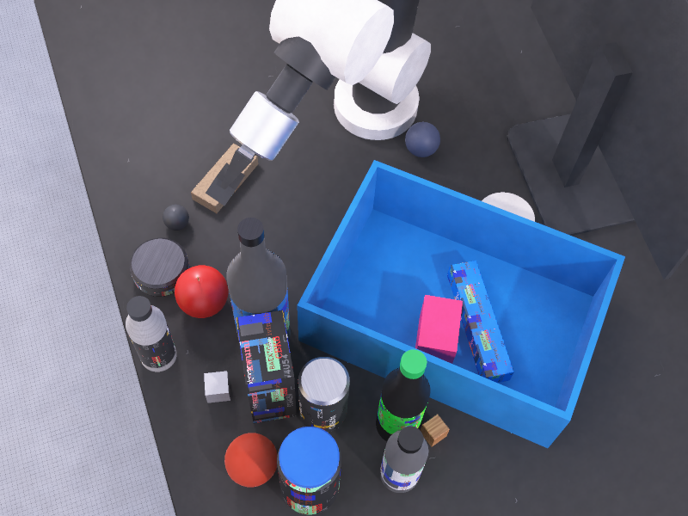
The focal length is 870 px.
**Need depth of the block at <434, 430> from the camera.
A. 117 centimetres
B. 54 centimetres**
A.

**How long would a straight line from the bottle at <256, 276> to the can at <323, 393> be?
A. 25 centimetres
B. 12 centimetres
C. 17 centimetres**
C.

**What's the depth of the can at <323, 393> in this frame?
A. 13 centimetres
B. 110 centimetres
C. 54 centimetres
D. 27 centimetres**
B.

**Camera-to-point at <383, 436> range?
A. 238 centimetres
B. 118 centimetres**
B.

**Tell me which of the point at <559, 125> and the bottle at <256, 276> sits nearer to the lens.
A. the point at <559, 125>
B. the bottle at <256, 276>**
B.

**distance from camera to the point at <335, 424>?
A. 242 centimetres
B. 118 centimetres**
B.

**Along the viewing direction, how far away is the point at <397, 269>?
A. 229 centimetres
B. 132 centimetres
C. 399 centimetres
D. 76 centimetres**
B.

